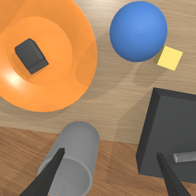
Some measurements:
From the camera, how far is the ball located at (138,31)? As far as I can tell, the ball located at (138,31) is 169 mm from the camera.
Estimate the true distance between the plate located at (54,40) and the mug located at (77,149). As the crow flies, the plate located at (54,40) to the mug located at (77,149) is 150 mm.
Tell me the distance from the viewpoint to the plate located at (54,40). Measured from the camera, the plate located at (54,40) is 241 mm away.
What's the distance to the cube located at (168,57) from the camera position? The distance between the lens and the cube located at (168,57) is 213 mm.
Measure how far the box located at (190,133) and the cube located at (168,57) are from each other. The vector from the box located at (190,133) to the cube located at (168,57) has a length of 103 mm.
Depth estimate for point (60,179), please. From where the picture was taken, point (60,179) is about 238 mm away.
